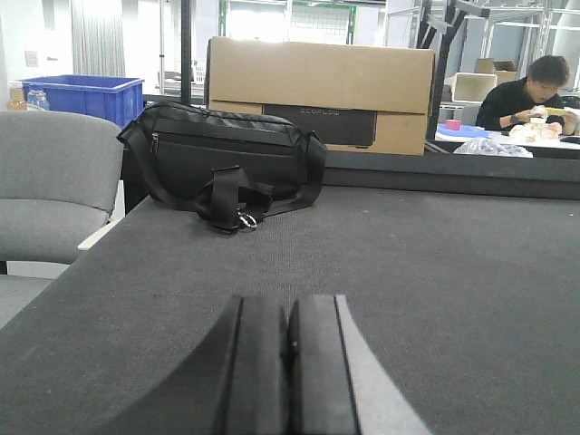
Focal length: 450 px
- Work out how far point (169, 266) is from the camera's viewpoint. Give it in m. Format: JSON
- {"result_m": 0.535}
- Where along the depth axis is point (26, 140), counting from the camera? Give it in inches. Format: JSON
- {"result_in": 44.7}
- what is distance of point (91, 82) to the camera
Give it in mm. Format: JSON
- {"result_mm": 1751}
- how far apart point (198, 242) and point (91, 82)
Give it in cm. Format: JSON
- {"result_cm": 139.3}
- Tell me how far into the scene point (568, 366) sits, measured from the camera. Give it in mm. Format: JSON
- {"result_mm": 388}
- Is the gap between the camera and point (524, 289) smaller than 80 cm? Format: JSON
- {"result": true}
